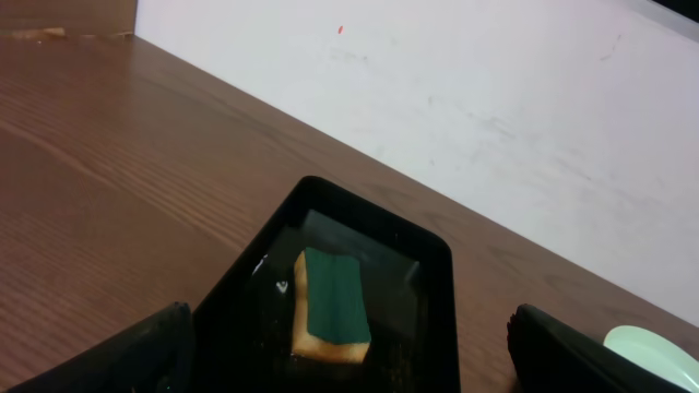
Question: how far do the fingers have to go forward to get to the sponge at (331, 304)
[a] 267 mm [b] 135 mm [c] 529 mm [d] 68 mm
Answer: [b]

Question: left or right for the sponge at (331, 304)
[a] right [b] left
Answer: [b]

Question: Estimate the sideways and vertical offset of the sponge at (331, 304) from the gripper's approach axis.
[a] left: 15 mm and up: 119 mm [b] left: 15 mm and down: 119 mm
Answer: [b]

